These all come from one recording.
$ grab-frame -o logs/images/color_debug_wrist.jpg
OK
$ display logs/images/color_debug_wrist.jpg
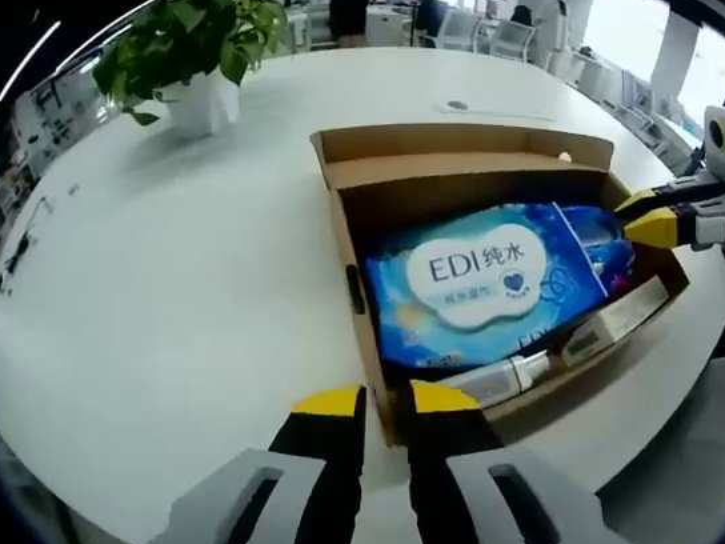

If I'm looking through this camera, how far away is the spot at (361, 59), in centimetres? roughly 65.9 centimeters
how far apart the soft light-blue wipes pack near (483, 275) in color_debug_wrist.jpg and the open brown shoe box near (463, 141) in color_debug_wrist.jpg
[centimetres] roughly 21.7 centimeters
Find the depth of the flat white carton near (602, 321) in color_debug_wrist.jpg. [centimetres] roughly 14.2 centimeters
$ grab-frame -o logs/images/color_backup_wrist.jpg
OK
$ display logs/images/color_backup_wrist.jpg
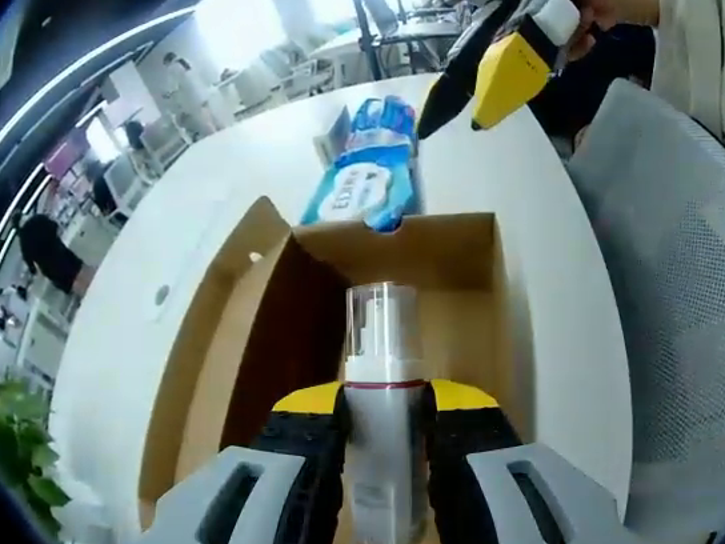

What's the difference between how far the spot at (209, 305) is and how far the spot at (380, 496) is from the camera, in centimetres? roughly 20.9 centimeters
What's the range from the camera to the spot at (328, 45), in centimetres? roughly 176.7 centimeters
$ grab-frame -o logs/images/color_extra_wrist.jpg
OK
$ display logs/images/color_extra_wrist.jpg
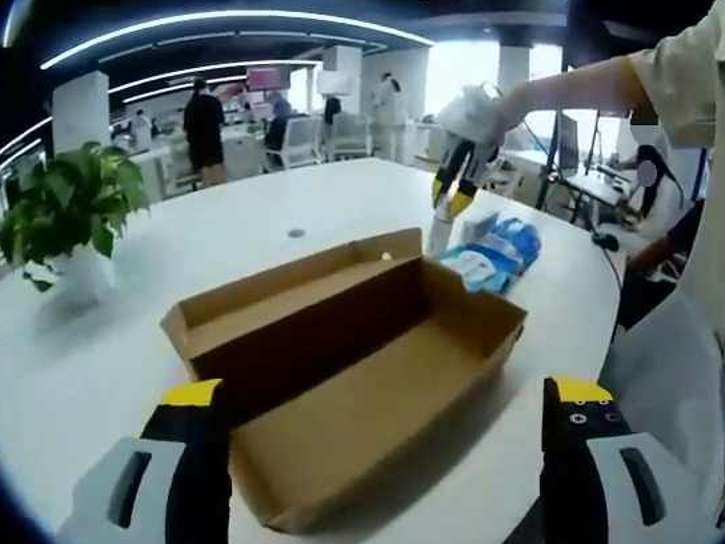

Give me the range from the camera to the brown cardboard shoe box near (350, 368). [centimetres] roughly 30.7 centimeters
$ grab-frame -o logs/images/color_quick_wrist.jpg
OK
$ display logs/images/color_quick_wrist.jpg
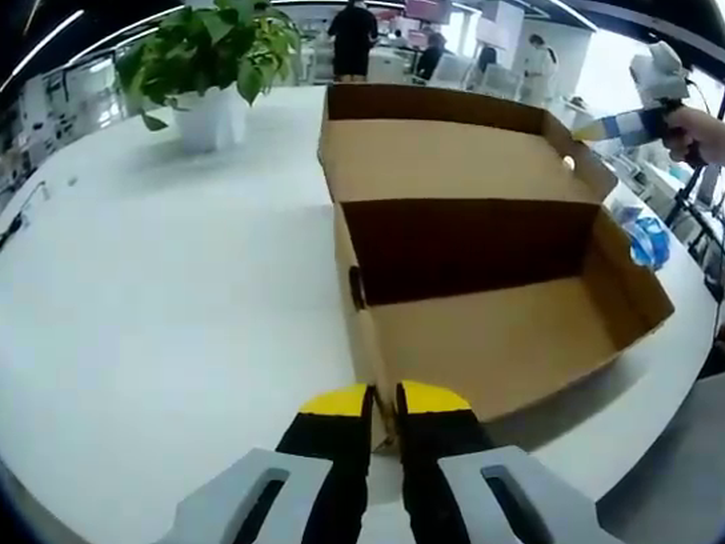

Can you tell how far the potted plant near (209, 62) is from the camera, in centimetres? roughly 28.9 centimeters
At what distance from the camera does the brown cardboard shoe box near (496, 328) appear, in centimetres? roughly 21.3 centimeters
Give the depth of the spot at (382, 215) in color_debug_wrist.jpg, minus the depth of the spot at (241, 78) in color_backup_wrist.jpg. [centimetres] -322.4 centimeters
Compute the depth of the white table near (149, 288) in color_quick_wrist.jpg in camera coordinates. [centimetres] roughly 23.4 centimeters
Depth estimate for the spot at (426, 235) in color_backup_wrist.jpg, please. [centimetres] roughly 18.9 centimeters
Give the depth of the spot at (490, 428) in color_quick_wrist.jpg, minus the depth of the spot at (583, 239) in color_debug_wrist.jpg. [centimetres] -3.0 centimeters
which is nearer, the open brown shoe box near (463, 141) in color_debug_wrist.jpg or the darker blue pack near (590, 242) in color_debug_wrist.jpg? the darker blue pack
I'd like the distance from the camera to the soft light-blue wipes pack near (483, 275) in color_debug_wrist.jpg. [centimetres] roughly 18.9 centimeters
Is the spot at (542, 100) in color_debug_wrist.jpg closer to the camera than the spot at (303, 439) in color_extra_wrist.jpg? nope
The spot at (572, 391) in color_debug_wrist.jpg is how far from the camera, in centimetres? roughly 17.3 centimeters
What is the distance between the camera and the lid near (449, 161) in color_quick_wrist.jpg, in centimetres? roughly 23.1 centimeters
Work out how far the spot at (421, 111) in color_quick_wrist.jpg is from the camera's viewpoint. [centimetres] roughly 26.8 centimeters
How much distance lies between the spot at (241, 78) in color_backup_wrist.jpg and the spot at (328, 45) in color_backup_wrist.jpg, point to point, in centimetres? roughly 265.1 centimeters
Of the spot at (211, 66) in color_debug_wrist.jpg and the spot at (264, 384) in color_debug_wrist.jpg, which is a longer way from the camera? the spot at (211, 66) in color_debug_wrist.jpg
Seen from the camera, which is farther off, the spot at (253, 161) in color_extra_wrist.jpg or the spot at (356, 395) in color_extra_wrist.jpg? the spot at (253, 161) in color_extra_wrist.jpg
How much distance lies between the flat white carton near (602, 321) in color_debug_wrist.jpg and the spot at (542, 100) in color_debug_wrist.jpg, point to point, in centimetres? roughly 68.2 centimeters
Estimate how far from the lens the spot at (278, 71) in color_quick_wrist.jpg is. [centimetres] roughly 42.5 centimeters
